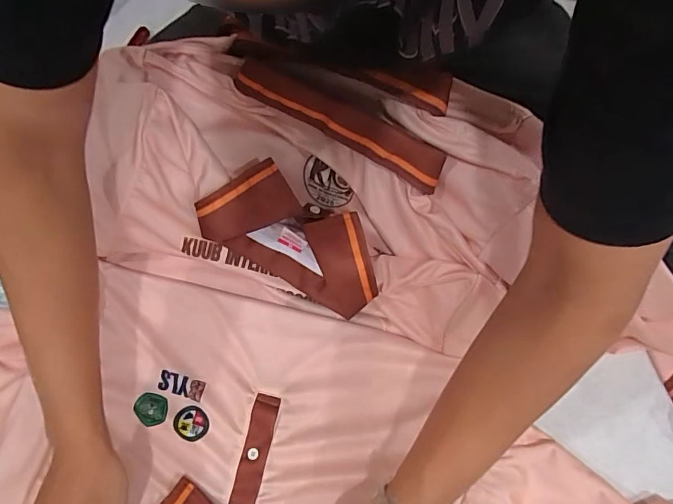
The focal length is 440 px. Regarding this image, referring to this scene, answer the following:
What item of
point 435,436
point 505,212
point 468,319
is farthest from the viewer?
point 468,319

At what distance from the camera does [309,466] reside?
462 millimetres

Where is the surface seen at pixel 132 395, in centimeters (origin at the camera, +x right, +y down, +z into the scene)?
(-23.0, 16.1, 48.5)

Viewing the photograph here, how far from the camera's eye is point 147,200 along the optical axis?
462mm

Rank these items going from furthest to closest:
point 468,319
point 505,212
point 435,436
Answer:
1. point 468,319
2. point 505,212
3. point 435,436

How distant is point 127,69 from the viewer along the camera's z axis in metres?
0.453

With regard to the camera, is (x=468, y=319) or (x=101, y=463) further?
(x=468, y=319)

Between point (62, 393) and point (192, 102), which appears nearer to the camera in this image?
point (62, 393)

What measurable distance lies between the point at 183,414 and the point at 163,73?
37.0 cm

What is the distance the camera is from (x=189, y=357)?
1.640 feet

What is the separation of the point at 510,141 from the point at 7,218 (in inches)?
17.20

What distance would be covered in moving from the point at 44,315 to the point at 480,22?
1.281 ft

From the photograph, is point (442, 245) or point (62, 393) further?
point (442, 245)

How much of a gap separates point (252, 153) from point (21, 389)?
361mm

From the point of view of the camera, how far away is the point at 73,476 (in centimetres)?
36.8

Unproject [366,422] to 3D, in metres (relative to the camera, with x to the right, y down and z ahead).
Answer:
(0.032, 0.186, 0.477)

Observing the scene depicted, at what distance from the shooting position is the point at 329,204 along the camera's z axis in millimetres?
493

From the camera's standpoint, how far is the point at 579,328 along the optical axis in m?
0.292

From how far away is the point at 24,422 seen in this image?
1.515ft

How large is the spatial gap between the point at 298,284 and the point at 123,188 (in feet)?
0.711

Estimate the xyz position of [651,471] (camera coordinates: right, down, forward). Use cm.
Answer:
(32.8, 23.0, 47.2)

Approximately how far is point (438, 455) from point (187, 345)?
0.988 feet

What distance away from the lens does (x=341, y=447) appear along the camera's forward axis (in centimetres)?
46.9
